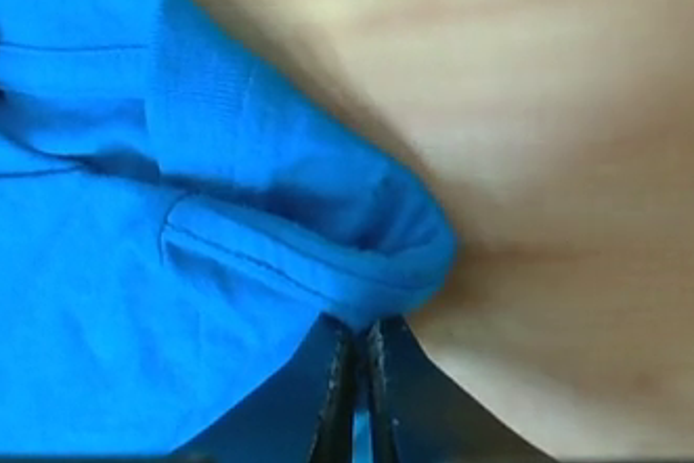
To grasp the blue cloth at pixel (68, 260), the jaws have to slide left.
The estimated depth of the blue cloth at pixel (68, 260) from the camera is 176mm.
